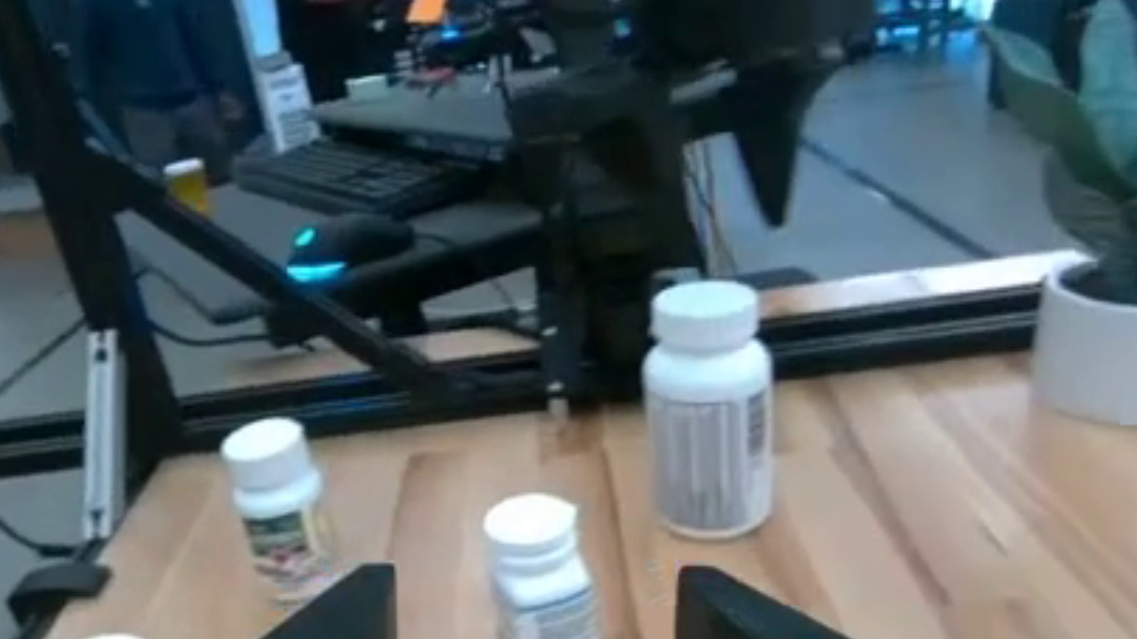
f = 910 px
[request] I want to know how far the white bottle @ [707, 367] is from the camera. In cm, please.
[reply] ~45.5 centimetres
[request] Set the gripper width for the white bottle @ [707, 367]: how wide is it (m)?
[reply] ~0.060 metres
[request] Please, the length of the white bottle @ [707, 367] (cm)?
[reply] ~13.8 centimetres
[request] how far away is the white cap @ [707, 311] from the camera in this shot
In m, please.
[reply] ~0.448 metres
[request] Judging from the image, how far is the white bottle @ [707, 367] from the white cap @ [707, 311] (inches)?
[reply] ~1.1 inches
